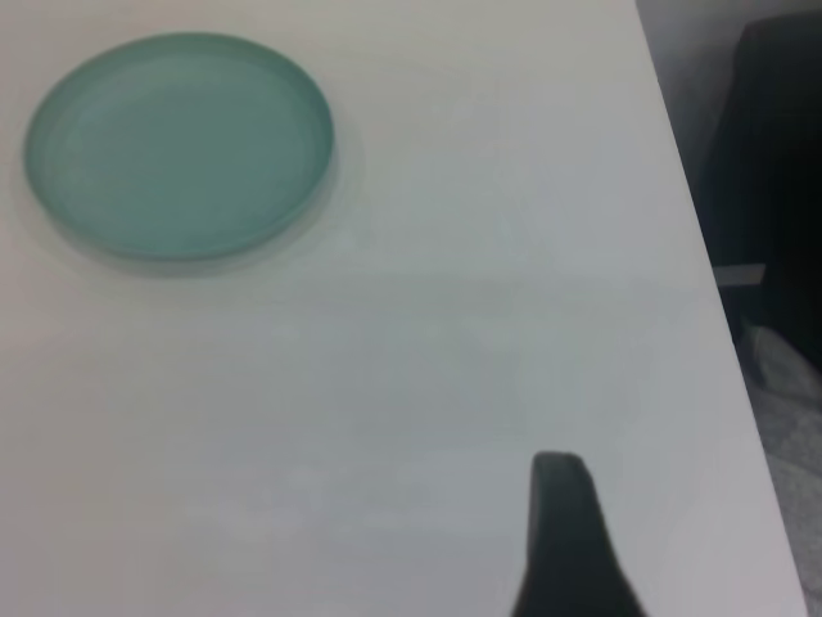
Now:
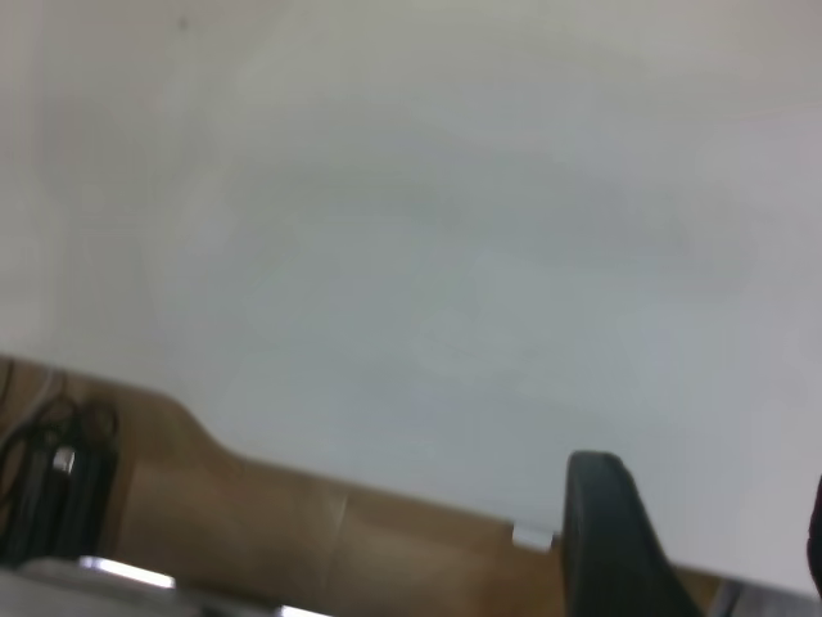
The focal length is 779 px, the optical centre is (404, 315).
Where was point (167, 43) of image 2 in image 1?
out of view
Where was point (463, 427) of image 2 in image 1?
[278, 577]
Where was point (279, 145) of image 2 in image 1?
[36, 330]
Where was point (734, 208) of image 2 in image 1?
[495, 306]
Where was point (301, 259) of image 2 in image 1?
[72, 439]
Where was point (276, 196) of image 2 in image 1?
[38, 380]
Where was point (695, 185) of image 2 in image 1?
[457, 292]
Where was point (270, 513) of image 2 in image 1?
out of view
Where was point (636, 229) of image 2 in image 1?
[413, 340]
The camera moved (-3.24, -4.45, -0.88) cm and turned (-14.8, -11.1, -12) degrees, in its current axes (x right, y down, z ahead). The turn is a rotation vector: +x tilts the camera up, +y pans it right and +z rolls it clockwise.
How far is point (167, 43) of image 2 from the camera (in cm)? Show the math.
Same point in image 1: out of view, so can't triangulate
Depth by eye ≈ 52.2 cm
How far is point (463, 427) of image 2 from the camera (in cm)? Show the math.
Same point in image 1: (278, 577)
Lens distortion: small
With the camera's turn undone = (278, 577) rotated by (14.8, 11.1, 12) degrees = (404, 351)
Disparity in y = 351 - 427 = -76 px
Pixels from centre = 351 - 315 = 36 px
Depth = (focal length × move down - pixels from centre × move ahead) / disparity = (779 × (-4.45) - 36 × (-0.88)) / (-76) = (-3466.55 - (-31.68)) / (-76) = -3434.87 / (-76) = 45.2 cm
